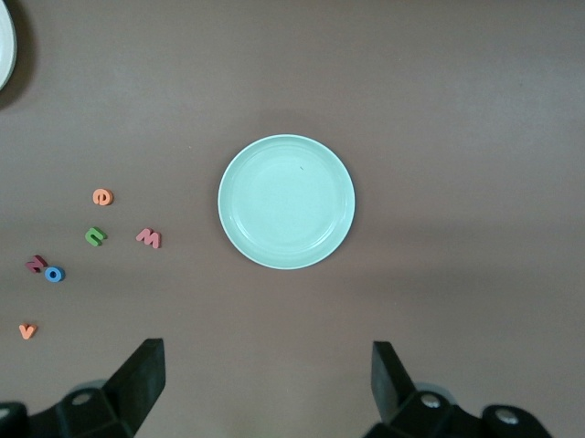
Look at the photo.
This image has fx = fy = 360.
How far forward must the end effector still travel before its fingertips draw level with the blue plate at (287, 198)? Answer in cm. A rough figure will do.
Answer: 38 centimeters
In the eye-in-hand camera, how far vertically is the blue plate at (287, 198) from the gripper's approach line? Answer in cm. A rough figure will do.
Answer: 5 centimeters up
